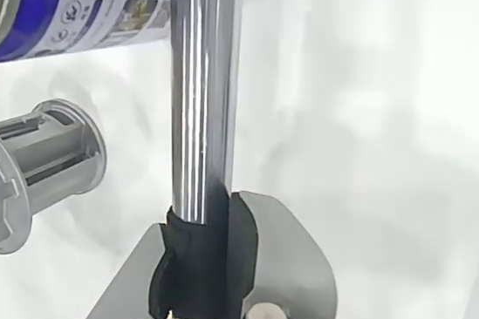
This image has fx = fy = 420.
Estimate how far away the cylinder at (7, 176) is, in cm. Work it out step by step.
Actual size ≈ 5.0 cm
Endpoints: (4, 121), (13, 252)
Size in pixels = √((13 − 4)² + (252 − 121)²) = 131 px
Distance from the camera = focal length × actual size ÷ size in pixels = 420 × 5.0 ÷ 131 = 16.0 cm
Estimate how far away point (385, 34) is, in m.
0.123
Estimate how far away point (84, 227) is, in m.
0.219
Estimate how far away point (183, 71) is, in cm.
9.8
